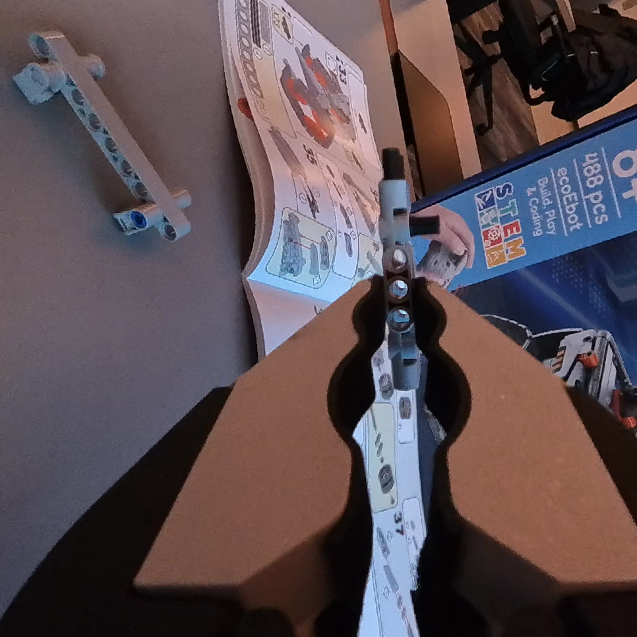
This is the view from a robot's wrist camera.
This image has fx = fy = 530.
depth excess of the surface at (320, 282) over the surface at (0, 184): 8.9 cm
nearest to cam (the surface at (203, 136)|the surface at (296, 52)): the surface at (203, 136)
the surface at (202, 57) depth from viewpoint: 25.6 cm
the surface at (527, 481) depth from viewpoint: 7.3 cm
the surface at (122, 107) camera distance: 21.5 cm
